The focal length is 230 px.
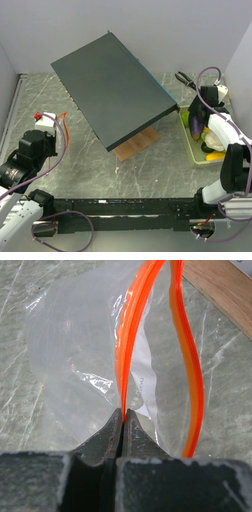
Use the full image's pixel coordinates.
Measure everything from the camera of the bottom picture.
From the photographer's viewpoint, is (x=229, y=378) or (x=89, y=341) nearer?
(x=229, y=378)

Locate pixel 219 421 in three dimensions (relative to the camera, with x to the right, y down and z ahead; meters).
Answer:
(0.136, 0.051, 0.322)

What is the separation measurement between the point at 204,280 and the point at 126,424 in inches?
13.08

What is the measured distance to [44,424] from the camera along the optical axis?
1.193ft

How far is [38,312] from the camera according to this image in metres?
0.406

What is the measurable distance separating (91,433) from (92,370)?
0.098 meters

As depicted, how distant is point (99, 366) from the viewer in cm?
36.2

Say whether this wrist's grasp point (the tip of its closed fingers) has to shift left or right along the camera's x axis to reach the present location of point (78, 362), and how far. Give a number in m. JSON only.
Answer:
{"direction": "left", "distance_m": 0.076}

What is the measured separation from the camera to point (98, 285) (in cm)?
39.4

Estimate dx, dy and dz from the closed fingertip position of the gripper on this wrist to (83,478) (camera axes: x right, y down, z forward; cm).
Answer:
(-0.9, -0.1, -10.6)

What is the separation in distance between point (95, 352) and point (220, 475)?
1.143 feet

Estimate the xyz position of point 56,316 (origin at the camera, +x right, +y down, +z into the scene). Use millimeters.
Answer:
(-118, -120, 396)

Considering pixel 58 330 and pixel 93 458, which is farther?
pixel 58 330

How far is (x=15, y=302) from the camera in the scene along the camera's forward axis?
419 mm

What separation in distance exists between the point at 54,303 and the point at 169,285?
20.2cm

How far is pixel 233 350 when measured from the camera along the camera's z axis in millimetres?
339

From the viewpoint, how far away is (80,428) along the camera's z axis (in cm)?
35.1

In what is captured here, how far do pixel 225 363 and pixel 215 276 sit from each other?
5.59 inches

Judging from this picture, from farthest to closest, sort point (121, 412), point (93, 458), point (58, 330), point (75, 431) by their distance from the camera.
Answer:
point (58, 330) → point (75, 431) → point (121, 412) → point (93, 458)

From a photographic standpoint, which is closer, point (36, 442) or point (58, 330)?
point (36, 442)

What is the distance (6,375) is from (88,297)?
19.2 centimetres

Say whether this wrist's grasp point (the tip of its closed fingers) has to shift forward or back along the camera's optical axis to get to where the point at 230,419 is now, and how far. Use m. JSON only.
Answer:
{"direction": "forward", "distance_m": 0.171}

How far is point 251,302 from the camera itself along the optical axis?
0.337 metres

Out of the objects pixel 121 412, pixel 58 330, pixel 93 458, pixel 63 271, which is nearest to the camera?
pixel 93 458

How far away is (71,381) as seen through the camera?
36.6 centimetres

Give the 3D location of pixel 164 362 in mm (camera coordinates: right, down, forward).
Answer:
(61, -36, 353)

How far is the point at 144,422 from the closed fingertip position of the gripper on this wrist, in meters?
0.194
